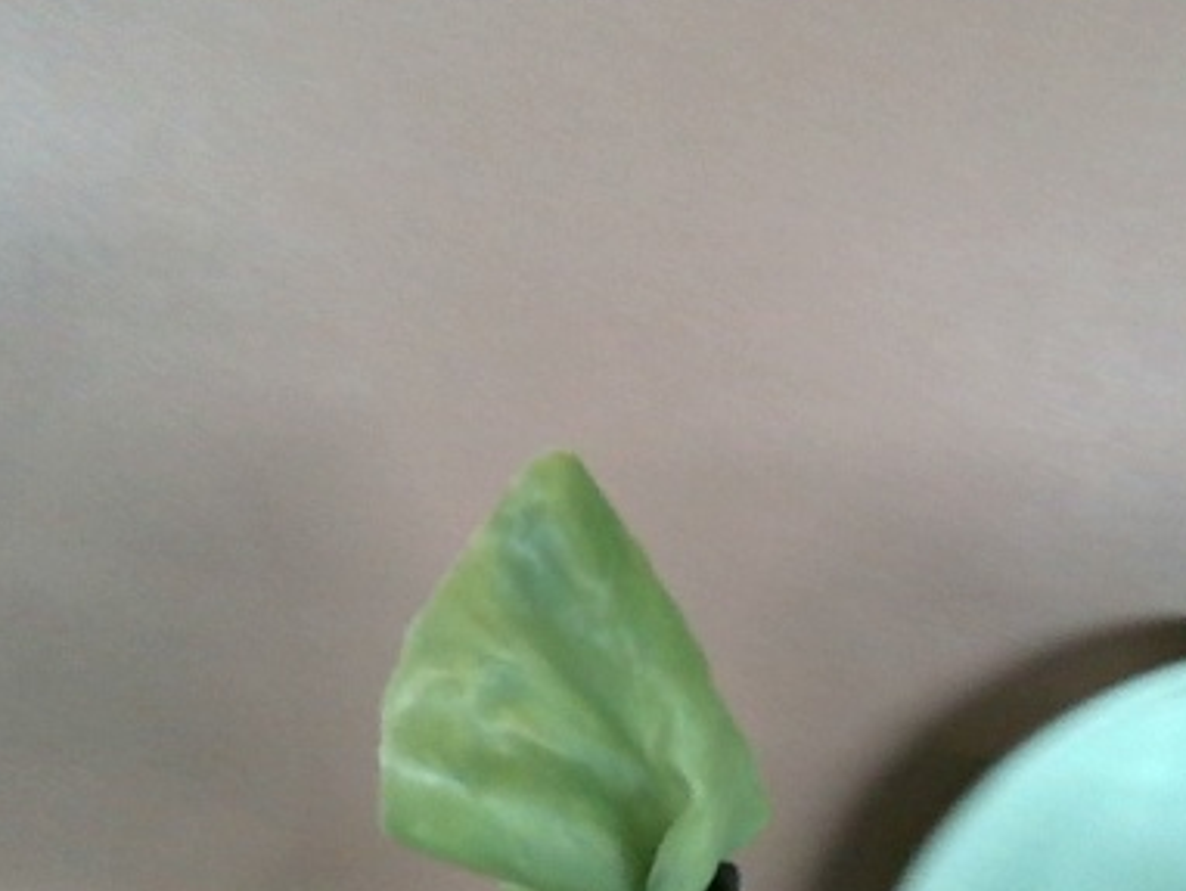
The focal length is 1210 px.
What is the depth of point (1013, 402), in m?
0.267
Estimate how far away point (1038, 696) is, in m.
0.277
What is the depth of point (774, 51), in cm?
25.0
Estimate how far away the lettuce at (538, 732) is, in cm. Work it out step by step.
Real size: about 4.0 cm
Opposite edges: (380, 797), (705, 665)
Size in pixels = sqrt((705 - 380)^2 + (797 - 665)^2) = 351 px
Depth = focal length * real size / size in pixels = 1210 * 4.0 / 351 = 13.8 cm
